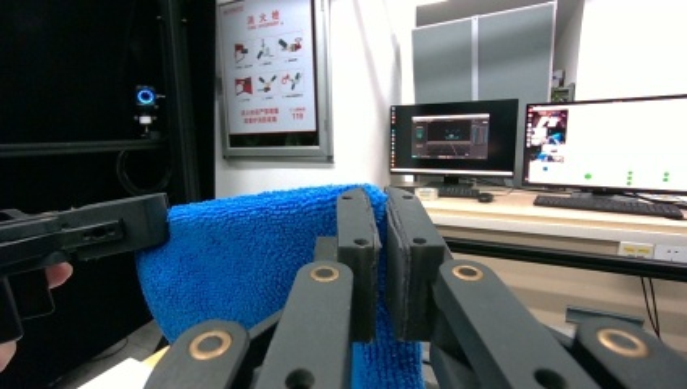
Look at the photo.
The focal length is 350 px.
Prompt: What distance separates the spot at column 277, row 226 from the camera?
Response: Approximately 0.145 metres.

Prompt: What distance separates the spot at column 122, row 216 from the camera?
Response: Approximately 0.164 metres.

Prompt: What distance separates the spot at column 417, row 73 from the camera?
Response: Approximately 1.979 metres.

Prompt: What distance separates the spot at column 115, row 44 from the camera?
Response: Approximately 1.384 metres.

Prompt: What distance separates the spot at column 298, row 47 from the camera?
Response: Approximately 1.514 metres.

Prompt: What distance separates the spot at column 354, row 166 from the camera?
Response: Approximately 1.541 metres.

